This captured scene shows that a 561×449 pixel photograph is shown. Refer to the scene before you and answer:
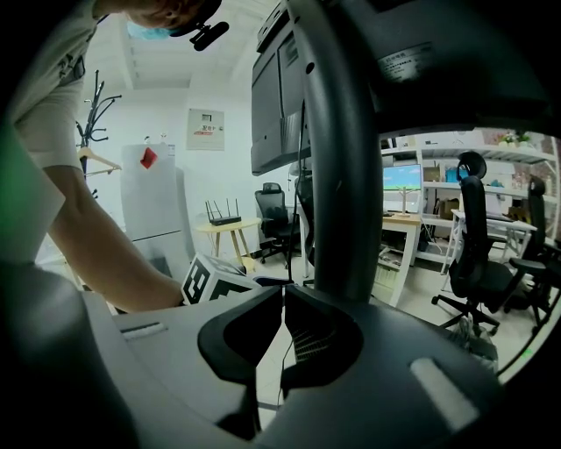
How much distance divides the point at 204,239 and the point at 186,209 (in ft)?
1.449

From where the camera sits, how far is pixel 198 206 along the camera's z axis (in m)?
1.441

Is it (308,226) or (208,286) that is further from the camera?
(308,226)

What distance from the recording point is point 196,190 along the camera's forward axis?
55.25 inches

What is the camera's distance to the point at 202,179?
1.418 metres

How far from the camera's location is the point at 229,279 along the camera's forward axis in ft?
0.406

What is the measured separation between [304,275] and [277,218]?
966mm

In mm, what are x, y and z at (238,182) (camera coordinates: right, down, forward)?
(-604, -541, 1708)

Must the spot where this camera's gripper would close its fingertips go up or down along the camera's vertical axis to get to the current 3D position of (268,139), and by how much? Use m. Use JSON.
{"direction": "up", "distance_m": 0.297}

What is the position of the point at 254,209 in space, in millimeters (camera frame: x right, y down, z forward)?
(-424, -199, 1923)

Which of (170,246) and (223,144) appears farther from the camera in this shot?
(223,144)

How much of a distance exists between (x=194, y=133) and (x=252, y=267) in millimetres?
1716

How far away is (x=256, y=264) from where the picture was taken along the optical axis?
1.853 meters

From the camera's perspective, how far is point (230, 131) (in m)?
1.498

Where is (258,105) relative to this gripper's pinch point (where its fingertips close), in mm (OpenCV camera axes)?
(-93, -520, 316)

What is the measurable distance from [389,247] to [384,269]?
1.008 feet

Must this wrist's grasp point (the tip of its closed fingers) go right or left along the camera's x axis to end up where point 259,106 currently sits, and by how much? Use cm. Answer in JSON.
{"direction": "left", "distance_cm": 8.3}

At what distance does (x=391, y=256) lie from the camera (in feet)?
3.634

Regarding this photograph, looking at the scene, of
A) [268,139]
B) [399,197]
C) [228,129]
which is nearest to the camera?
[268,139]

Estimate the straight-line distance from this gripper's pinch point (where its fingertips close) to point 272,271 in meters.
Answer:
1.664

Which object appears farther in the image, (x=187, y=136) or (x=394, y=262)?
(x=187, y=136)

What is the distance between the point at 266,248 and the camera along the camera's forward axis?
2188 millimetres

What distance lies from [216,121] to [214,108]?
0.210 metres

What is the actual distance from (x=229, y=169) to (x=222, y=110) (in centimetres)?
85.7

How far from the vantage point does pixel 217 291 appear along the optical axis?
0.116m

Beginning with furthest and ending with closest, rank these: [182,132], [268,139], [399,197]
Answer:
1. [182,132]
2. [399,197]
3. [268,139]

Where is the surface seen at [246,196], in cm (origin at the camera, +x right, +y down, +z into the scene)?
(-51.7, -36.4, 181.7)
